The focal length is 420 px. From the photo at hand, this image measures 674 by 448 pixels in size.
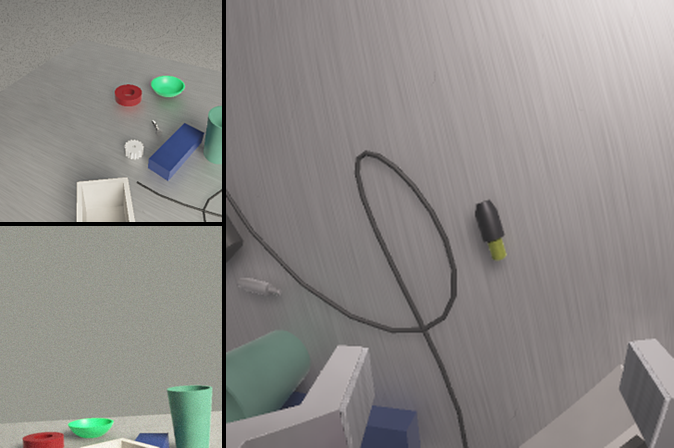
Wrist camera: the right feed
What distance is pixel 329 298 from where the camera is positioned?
0.304 metres

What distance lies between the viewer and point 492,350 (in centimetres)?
28.3

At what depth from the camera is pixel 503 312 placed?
276mm

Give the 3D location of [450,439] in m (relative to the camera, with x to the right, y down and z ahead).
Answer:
(-0.001, 0.172, 0.304)

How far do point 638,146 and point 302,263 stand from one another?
251mm

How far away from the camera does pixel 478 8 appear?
246mm

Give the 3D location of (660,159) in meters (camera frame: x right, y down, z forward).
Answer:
(0.133, -0.040, 0.238)

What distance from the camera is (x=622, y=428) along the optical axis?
204 millimetres

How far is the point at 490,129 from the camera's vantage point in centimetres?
25.8

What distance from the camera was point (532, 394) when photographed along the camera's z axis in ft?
0.926

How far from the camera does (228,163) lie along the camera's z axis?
1.004 feet

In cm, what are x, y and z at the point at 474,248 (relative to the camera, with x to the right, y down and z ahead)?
(1.6, 1.6, 27.3)

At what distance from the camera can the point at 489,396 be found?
0.290 meters
